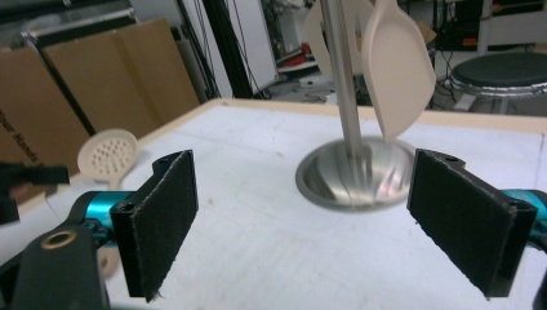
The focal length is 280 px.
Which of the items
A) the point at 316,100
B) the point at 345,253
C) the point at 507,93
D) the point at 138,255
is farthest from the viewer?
the point at 316,100

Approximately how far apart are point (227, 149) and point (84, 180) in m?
0.276

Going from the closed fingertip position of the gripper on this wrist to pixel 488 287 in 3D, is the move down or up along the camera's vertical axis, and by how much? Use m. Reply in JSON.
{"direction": "down", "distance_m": 0.026}

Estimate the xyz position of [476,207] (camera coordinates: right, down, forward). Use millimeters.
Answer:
(51, 13, 70)

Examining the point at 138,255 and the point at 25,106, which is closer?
the point at 138,255

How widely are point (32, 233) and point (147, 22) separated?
183.6 cm

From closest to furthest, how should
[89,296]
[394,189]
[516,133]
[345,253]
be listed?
1. [89,296]
2. [345,253]
3. [394,189]
4. [516,133]

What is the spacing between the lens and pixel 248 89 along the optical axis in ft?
5.170

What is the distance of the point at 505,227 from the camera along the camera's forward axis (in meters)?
0.062

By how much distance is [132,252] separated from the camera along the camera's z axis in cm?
6.4

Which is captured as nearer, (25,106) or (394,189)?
(394,189)

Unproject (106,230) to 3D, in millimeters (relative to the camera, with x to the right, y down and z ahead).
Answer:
(-41, 19, 69)

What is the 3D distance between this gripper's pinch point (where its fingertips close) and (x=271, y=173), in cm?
25.8

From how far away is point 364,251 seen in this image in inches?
9.23

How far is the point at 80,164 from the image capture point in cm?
48.1

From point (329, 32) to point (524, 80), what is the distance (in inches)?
35.48

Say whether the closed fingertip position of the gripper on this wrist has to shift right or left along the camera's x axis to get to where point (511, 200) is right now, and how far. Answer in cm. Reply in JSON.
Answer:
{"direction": "right", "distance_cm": 4.5}

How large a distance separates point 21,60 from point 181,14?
2.969 feet

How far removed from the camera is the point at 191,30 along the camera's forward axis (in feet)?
4.527

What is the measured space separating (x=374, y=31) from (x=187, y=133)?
43.6 centimetres

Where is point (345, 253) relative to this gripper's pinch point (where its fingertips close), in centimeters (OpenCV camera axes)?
(5.2, 7.7, 12.4)

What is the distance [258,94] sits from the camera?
2581mm

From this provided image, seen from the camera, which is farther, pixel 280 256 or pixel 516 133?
pixel 516 133

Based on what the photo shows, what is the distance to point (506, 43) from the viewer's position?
58.31 inches

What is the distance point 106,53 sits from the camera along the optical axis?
170.5 centimetres

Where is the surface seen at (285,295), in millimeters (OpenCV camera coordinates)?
(10, 110, 219)

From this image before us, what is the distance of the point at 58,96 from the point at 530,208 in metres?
2.046
